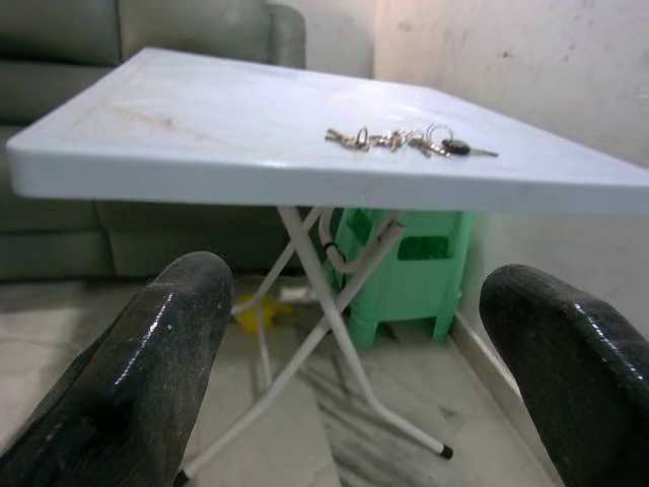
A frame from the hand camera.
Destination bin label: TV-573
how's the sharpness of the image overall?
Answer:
a bit soft and grainy
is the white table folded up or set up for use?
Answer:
set up for use
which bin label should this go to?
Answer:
It should go to the bin labelled TV-573.
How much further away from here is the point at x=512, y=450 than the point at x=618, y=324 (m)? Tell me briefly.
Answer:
Estimated 0.908 m.
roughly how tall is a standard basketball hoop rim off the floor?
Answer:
10 feet, about 3.05 m
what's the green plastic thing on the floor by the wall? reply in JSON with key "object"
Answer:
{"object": "stool"}
